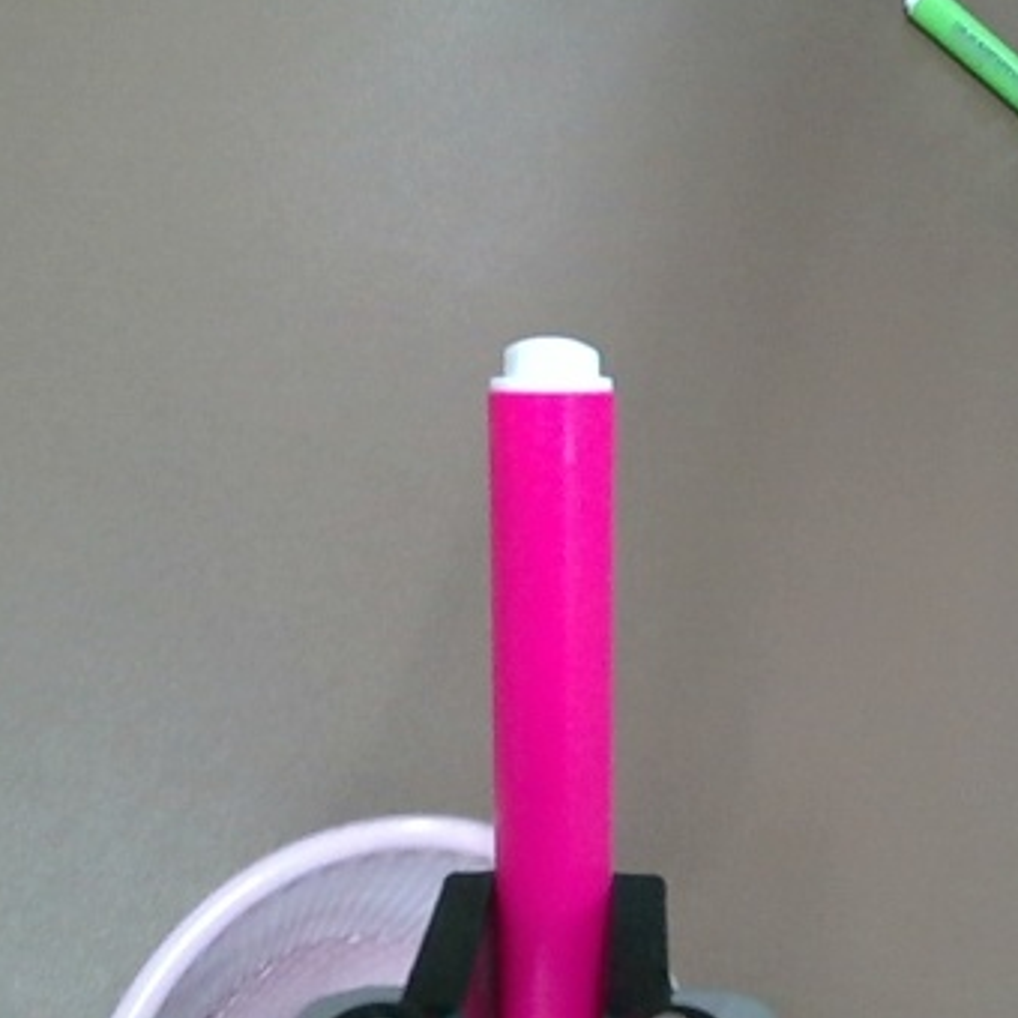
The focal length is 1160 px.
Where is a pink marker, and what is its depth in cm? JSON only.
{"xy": [549, 402], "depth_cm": 12.7}
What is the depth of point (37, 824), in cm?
25.0
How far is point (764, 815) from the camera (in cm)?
30.0
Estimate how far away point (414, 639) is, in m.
0.30
